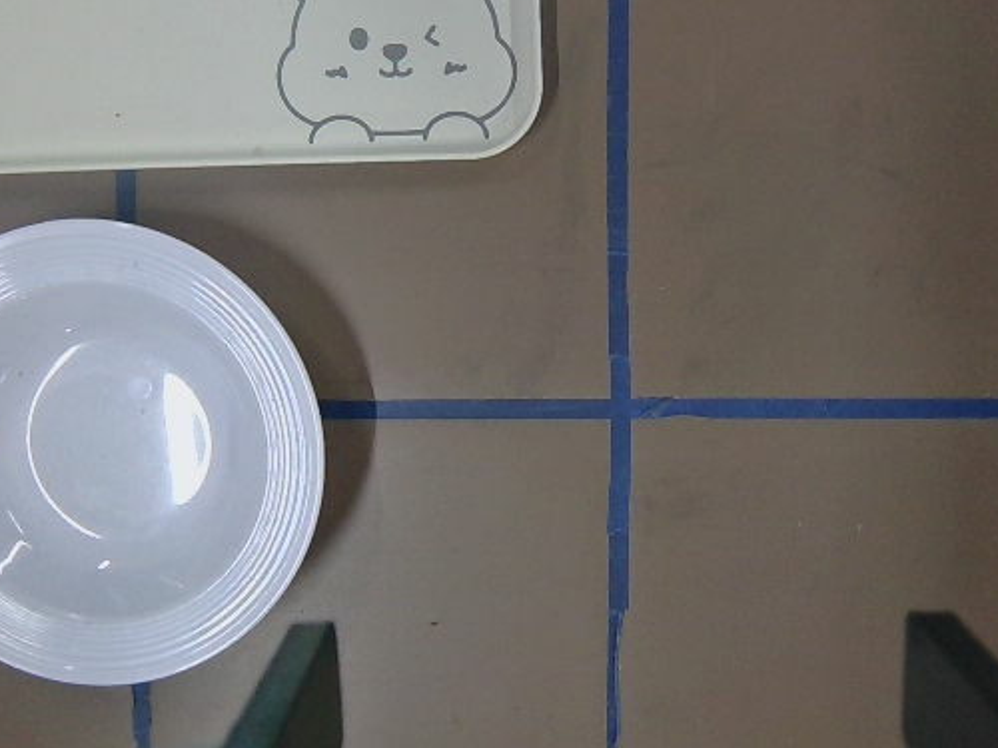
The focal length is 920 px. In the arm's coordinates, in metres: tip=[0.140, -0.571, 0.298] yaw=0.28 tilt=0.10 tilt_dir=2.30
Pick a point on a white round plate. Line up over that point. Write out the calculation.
White round plate: at (114, 453)
Going straight down, the gripper lands at: (600, 418)
Offset right in the picture ≈ -0.243 m
Offset up in the picture ≈ -0.016 m
Picture right, in the arm's axes = (cos(yaw), sin(yaw)) = (cos(0.28), sin(0.28)) = (0.961, 0.276)
Picture up, in the arm's axes = (-sin(yaw), cos(yaw)) = (-0.276, 0.961)
Move = offset right × picture right + offset up × picture up = -0.243 × (0.961, 0.276) + (-0.016) × (-0.276, 0.961) = (-0.229, -0.082) m
Goal = tip + move = (0.140, -0.571) + (-0.229, -0.082) = (-0.089, -0.653) m
Distance to move = √((-0.229)² + (-0.082)²) = 0.243 m
Lined up before the move (within 0.02 m)? 0.243 ≥ 0.02, so no
